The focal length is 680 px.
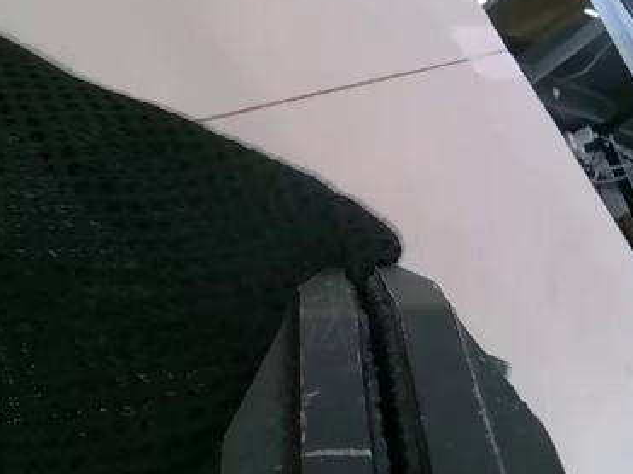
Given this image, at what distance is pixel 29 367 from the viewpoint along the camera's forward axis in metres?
0.097

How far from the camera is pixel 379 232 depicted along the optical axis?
100 mm

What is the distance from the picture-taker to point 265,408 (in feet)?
0.219

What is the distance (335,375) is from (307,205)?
39 mm

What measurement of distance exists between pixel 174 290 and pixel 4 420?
0.099 feet

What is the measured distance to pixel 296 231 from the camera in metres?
0.100

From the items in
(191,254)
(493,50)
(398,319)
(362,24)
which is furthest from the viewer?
(493,50)

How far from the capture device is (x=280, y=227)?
0.101m

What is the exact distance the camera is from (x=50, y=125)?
0.112 meters

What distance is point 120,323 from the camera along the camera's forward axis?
0.098 m

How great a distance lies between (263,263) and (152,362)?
0.070 ft

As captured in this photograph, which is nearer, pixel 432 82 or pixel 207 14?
pixel 207 14

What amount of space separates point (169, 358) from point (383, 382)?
0.037 metres

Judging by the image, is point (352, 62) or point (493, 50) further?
point (493, 50)

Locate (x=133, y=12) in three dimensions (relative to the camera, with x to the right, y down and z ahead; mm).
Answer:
(-83, -102, 302)

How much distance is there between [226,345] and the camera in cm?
9.4

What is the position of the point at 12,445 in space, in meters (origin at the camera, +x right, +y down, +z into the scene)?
(-0.042, 0.029, 0.092)

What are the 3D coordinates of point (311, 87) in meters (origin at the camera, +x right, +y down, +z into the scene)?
(-0.003, -0.082, 0.370)

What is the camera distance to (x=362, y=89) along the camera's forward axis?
0.406 metres

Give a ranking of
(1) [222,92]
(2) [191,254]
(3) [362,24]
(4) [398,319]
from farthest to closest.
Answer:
1. (3) [362,24]
2. (1) [222,92]
3. (2) [191,254]
4. (4) [398,319]

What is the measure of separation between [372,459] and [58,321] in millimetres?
59

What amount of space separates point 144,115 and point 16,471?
0.062m

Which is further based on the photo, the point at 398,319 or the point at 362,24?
the point at 362,24
